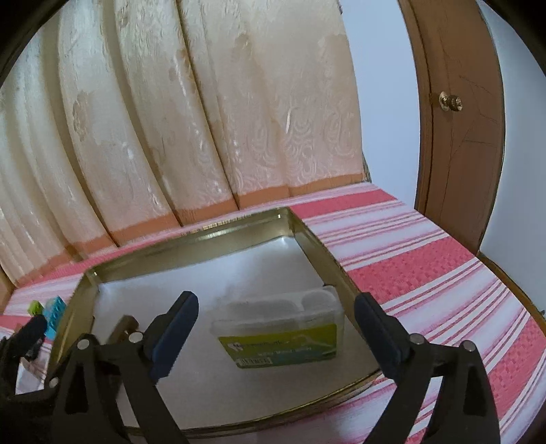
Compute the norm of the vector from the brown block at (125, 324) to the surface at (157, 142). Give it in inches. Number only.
10.6
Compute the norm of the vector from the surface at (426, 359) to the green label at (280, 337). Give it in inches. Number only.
3.2
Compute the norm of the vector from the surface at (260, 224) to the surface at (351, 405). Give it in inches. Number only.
8.2
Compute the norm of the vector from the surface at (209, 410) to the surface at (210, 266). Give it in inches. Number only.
6.4
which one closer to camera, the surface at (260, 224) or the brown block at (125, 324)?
brown block at (125, 324)
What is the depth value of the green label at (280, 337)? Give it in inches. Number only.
4.4
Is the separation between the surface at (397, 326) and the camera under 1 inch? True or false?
False
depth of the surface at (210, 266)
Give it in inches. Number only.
9.4
